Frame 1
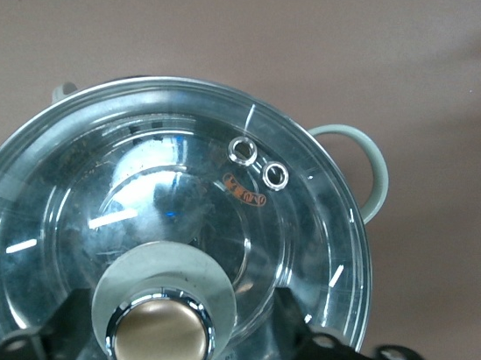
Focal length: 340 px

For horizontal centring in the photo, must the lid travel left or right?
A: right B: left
A
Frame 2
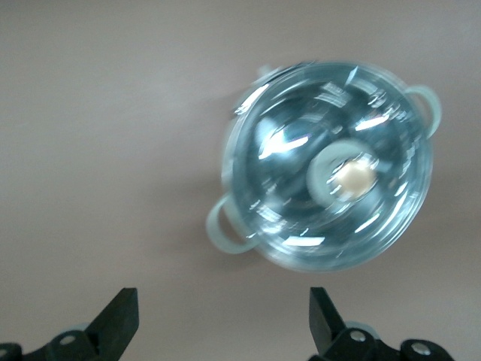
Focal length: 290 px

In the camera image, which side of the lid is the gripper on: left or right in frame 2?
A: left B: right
A
